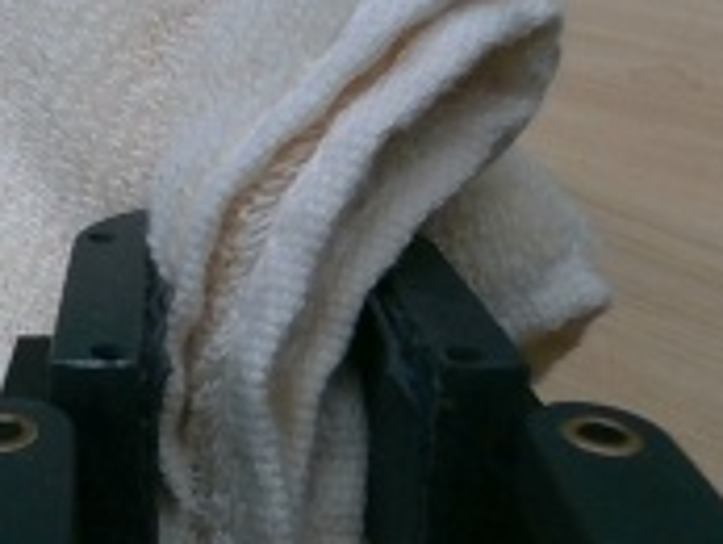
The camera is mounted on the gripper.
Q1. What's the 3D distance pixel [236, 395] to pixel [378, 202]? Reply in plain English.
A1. The segment joining pixel [236, 395] and pixel [378, 202] has a length of 2.1 centimeters.

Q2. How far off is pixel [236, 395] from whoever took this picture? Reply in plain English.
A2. Pixel [236, 395] lies at roughly 7.8 centimeters from the camera.

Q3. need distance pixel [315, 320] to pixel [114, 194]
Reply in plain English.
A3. A straight line from pixel [315, 320] to pixel [114, 194] would be 2.6 centimeters long.

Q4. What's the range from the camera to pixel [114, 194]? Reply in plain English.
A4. Judging by eye, pixel [114, 194] is 9.0 centimeters from the camera.

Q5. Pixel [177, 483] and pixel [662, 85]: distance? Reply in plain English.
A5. As the crow flies, pixel [177, 483] to pixel [662, 85] is 27.0 centimeters.

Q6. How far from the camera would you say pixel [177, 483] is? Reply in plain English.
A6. Pixel [177, 483] sits 8.1 centimeters from the camera.

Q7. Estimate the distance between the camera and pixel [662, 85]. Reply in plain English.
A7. Pixel [662, 85] has a depth from the camera of 31.5 centimeters.

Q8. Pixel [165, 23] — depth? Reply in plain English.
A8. The camera sees pixel [165, 23] at a depth of 8.8 centimeters.

